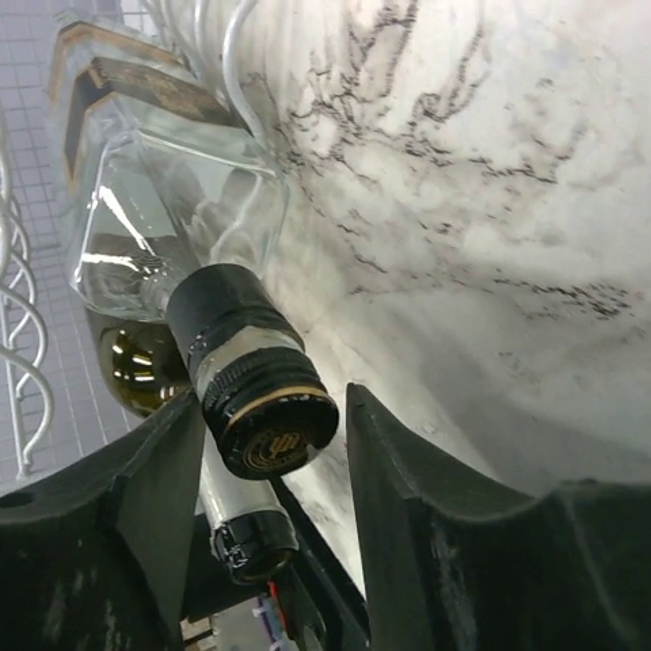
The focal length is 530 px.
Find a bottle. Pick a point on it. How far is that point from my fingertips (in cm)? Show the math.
Where the fingertips would meet: at (276, 399), depth ≈ 14.9 cm
Bottle: at (174, 197), depth ≈ 16.3 cm
Forward = object depth - fingertip depth = 16.3 - 14.9 = 1.4 cm
Right of the fingertips ≈ -3.2 cm
Down from the fingertips ≈ -6.0 cm
Distance = √(forward² + right² + down²) = √(1.4² + (-3.2)² + (-6.0)²) = 6.9 cm
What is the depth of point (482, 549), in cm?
4.6
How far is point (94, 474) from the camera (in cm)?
8.7
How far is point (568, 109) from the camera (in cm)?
9.3
